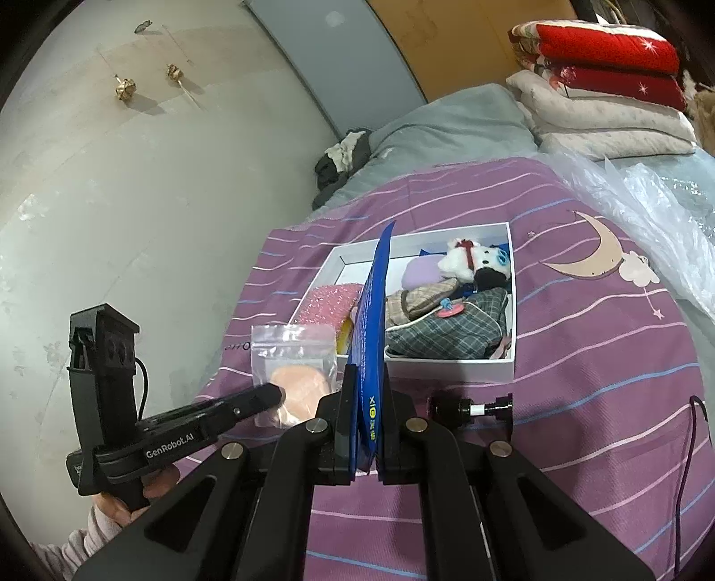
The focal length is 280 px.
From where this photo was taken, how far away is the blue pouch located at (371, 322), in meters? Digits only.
0.089
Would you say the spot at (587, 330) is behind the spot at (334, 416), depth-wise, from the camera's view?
yes
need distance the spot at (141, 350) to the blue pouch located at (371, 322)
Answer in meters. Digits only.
0.534
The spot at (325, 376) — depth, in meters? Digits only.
0.209
